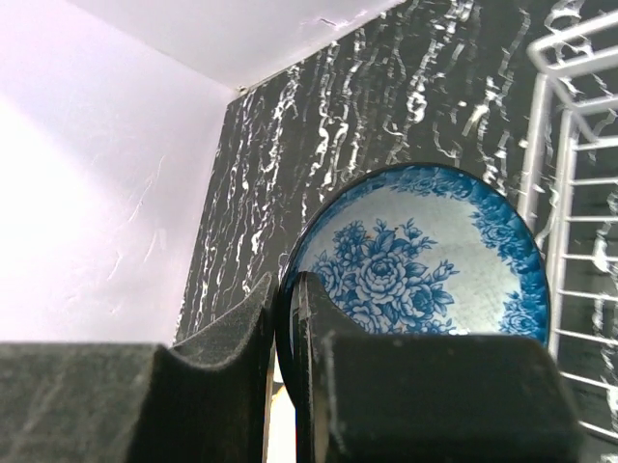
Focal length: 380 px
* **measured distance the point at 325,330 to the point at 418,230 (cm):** 10
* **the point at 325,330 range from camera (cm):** 8
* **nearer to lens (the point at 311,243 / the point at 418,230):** point at 311,243
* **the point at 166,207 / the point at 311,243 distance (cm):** 77
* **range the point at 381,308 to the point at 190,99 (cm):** 83
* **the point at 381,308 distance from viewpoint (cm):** 17
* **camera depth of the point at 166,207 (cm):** 85
